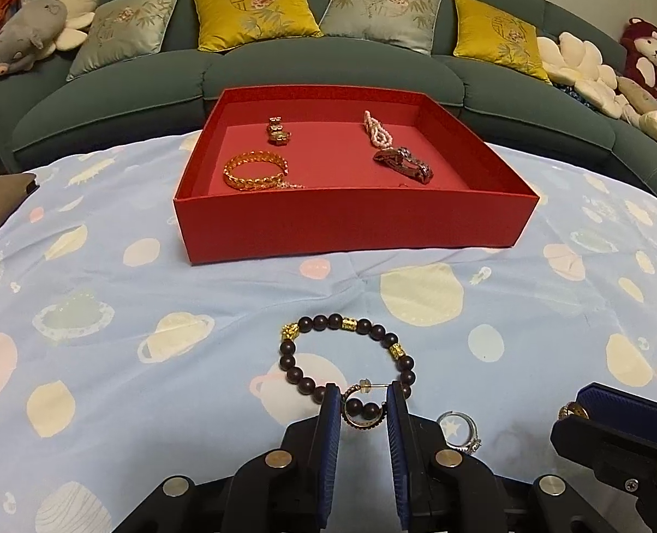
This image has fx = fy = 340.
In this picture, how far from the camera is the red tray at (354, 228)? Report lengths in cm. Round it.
21 cm
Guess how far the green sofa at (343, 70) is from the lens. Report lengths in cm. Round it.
77 cm
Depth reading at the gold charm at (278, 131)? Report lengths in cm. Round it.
34 cm
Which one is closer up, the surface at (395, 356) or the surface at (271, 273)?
The surface at (395, 356)
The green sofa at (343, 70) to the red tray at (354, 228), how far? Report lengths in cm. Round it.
75 cm
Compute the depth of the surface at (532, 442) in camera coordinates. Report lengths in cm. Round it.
13 cm
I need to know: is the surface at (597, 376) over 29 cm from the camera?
No
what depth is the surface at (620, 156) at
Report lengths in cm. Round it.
85 cm
